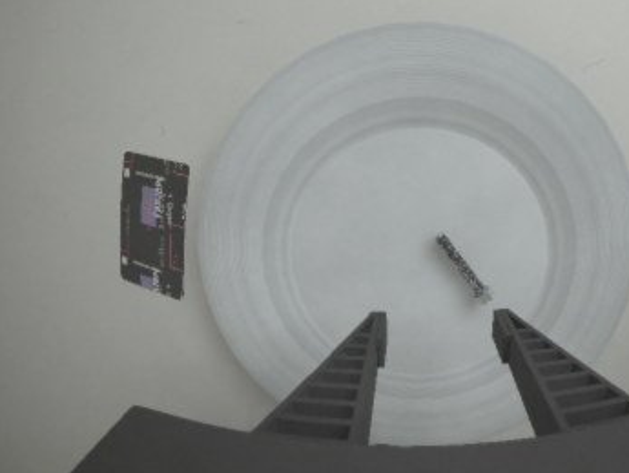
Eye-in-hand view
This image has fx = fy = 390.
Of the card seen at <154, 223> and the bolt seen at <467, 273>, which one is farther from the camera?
The card.
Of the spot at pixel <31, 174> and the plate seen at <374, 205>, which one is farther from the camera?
The spot at pixel <31, 174>.
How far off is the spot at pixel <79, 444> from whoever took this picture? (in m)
0.335 metres.
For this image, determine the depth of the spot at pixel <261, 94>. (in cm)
18.5 centimetres.
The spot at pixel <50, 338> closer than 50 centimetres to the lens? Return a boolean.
True
